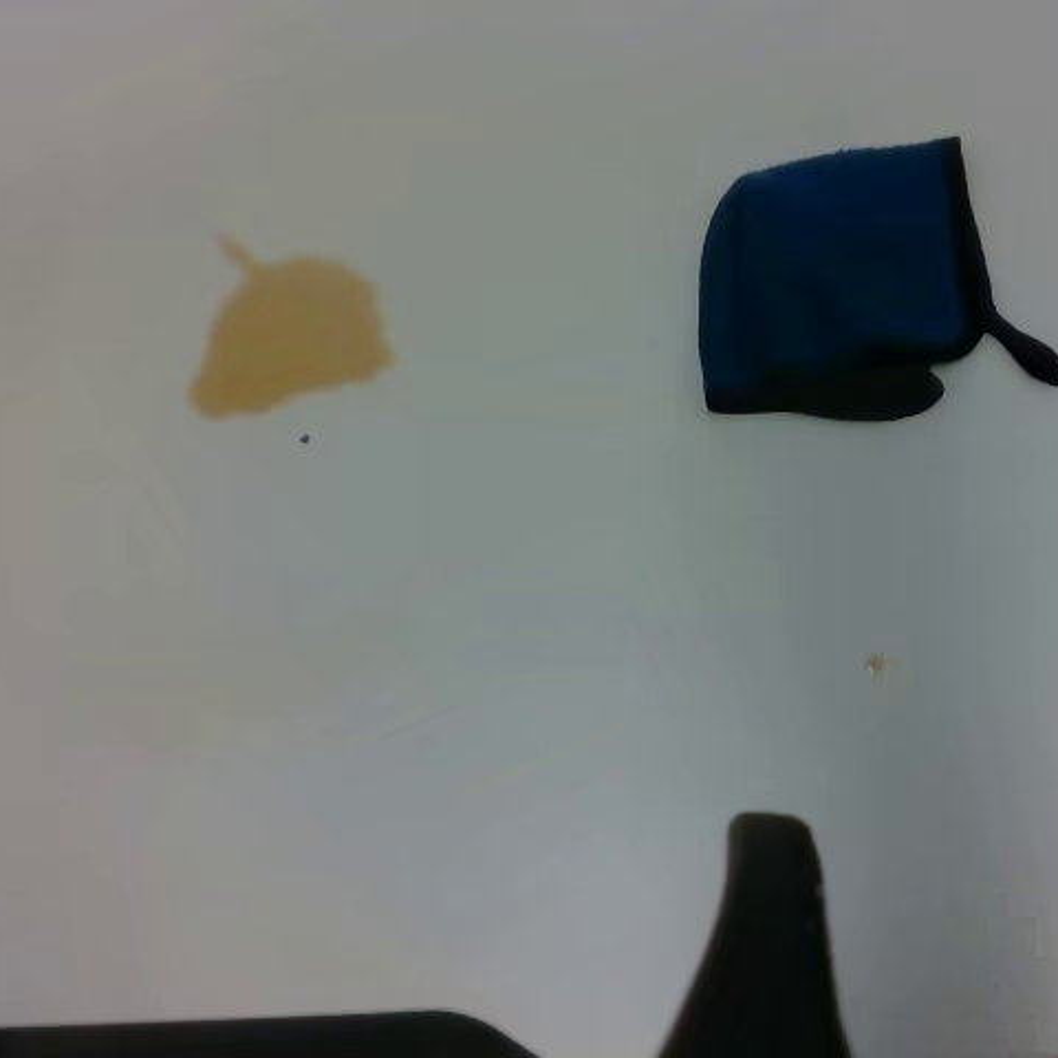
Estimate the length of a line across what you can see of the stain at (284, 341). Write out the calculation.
True size ≈ 8.6 cm
Endpoints: (215, 327), (392, 363)
Apparent size = sqrt((392 - 215)^2 + (363 - 327)^2) = 181 px
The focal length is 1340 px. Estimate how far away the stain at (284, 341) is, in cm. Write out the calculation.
Distance = focal length * true size / apparent size = 1340 * 8.6 / 181 = 63.7 cm
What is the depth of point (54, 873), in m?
0.536
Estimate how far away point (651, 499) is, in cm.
56.7
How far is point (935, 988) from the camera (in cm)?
49.2
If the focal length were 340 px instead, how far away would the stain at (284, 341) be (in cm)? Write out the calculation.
Distance = focal length * true size / apparent size = 340 * 8.6 / 181 = 16.2 cm
